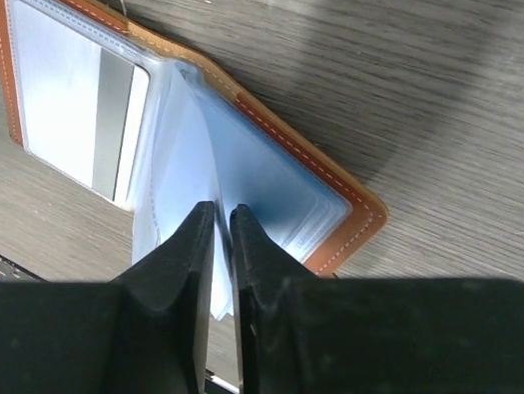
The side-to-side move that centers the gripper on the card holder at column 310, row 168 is 27 millimetres right.
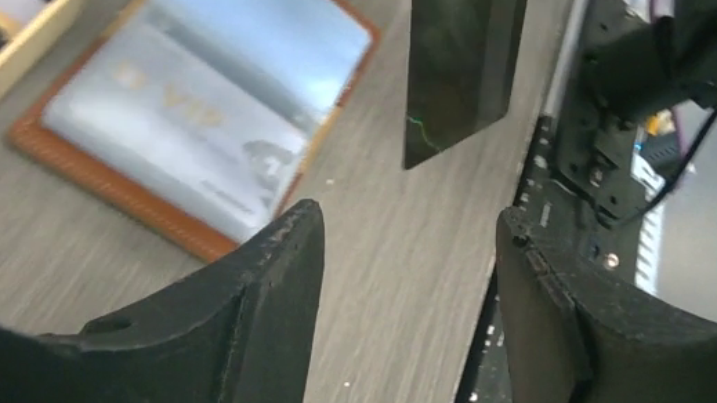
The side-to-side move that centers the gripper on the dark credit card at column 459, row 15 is 14 millimetres right.
